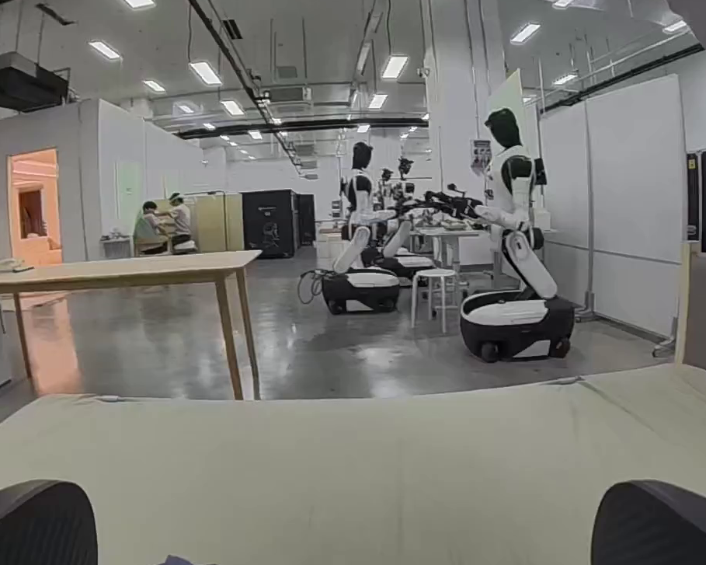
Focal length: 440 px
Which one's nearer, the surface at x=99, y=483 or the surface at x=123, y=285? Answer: The surface at x=99, y=483.
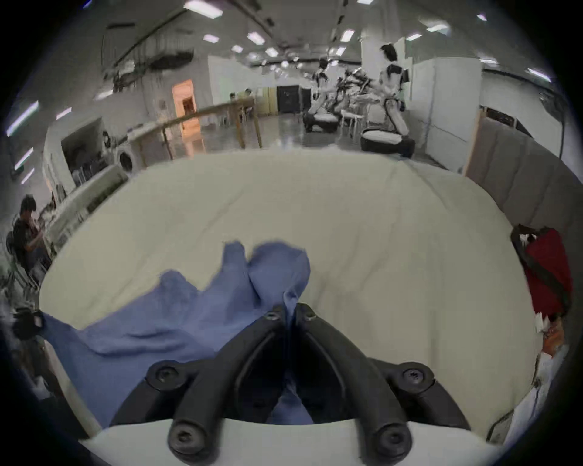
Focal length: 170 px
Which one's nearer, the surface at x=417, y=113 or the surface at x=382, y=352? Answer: The surface at x=382, y=352.
